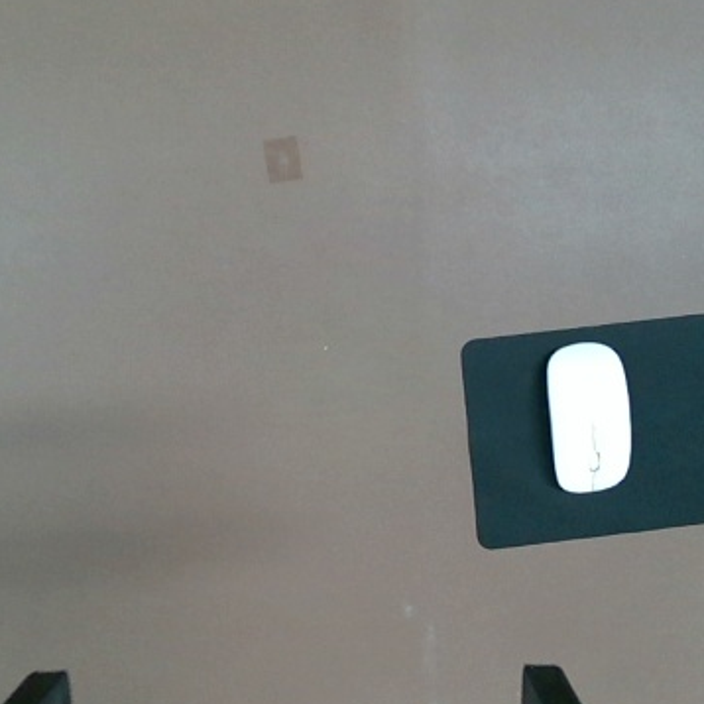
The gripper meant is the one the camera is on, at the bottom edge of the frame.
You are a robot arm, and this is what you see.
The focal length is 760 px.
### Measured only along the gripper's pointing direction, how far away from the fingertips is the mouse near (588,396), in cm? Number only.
39.5

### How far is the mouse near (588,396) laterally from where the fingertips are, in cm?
18.5 to the right

